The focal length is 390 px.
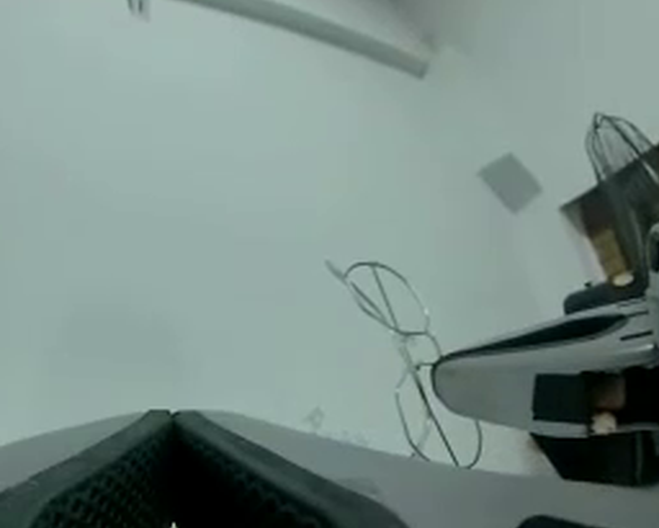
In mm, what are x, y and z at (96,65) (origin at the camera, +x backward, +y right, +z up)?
(-598, -423, 392)

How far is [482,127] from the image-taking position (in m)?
1.60

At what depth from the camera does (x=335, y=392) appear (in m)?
0.68

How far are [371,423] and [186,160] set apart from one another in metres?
0.58

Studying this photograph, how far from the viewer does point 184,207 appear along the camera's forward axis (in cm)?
61.3

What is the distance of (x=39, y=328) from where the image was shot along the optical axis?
395 mm

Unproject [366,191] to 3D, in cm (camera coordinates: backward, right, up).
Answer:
(-97.3, 9.3, 17.0)

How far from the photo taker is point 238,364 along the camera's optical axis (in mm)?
577

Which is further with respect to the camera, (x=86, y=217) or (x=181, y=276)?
(x=181, y=276)

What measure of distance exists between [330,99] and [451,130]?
667mm

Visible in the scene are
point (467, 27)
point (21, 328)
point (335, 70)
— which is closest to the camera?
point (21, 328)

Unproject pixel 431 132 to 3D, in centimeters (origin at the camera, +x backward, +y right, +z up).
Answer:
(-139.4, 36.9, 44.2)

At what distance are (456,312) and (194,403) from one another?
0.71 metres

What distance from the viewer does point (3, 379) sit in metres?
0.34

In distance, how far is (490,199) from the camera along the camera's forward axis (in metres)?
1.48

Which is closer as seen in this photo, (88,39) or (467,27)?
(88,39)

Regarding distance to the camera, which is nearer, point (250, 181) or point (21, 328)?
point (21, 328)

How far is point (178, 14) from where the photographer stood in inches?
32.31

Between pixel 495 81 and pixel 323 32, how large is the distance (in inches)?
30.44

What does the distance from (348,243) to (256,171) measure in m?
0.25

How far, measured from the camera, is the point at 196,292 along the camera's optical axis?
573 millimetres

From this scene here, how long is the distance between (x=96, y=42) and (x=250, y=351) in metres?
0.68

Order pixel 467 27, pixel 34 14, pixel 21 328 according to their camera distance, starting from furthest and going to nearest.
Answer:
pixel 467 27, pixel 34 14, pixel 21 328
